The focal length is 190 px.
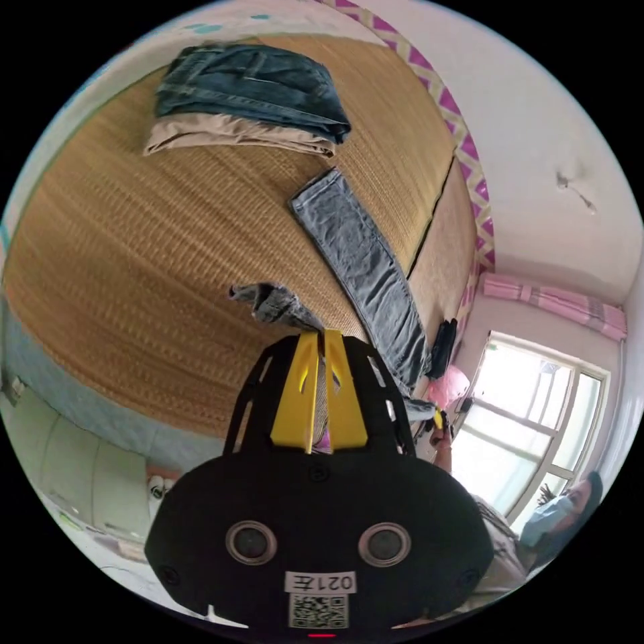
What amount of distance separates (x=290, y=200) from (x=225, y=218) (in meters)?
0.129

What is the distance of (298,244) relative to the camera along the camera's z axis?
35.6 centimetres

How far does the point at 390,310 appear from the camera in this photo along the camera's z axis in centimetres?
60.1

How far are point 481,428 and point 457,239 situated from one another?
167.4 centimetres

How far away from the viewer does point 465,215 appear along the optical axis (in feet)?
3.496

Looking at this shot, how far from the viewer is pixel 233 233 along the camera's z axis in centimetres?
27.3

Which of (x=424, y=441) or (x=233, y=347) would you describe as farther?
(x=424, y=441)

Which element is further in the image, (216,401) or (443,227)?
(443,227)

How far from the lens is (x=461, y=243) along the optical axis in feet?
3.452

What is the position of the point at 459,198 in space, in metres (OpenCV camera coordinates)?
(0.938, -0.898, 0.924)

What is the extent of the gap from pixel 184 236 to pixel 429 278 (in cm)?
89.2

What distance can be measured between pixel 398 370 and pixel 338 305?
0.459 m

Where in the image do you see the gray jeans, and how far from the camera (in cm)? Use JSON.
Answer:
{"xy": [365, 268], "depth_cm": 48.5}

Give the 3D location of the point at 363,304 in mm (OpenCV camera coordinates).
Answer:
(110, -67, 512)

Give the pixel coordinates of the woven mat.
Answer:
(147, 255)

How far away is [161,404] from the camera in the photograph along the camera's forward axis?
0.251 m

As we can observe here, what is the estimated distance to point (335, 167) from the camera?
1.131 feet

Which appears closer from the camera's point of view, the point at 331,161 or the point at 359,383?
the point at 359,383

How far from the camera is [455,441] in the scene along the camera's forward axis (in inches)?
53.60
